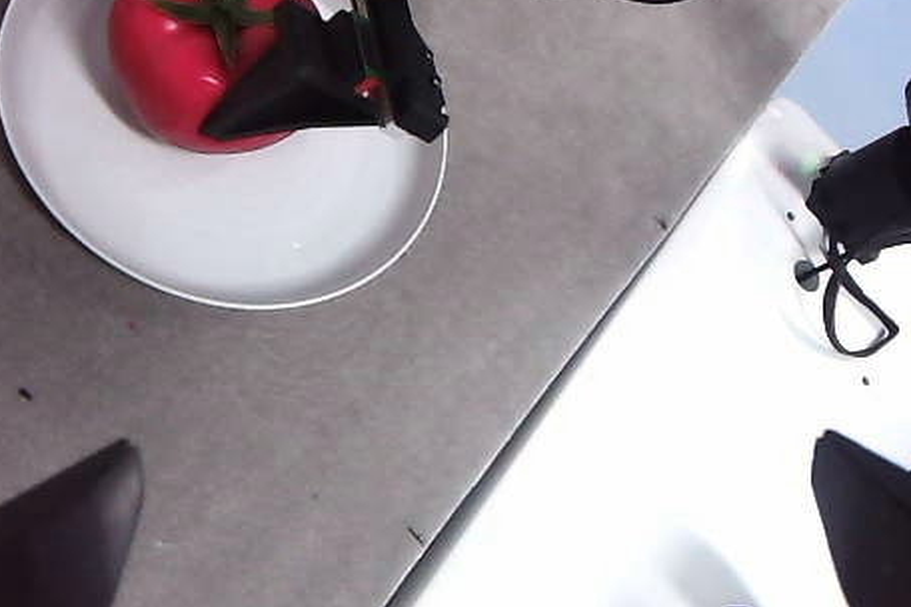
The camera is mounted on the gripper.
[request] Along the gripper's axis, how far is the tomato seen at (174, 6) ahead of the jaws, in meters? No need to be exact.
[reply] 0.24 meters
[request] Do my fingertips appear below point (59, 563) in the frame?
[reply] no
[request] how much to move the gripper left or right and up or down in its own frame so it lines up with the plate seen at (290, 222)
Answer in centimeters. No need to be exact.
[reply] 8 centimeters left / 6 centimeters down
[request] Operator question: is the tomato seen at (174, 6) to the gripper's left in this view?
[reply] yes
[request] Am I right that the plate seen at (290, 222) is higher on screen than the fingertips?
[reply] yes
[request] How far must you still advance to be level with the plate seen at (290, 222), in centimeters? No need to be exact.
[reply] 26 centimeters
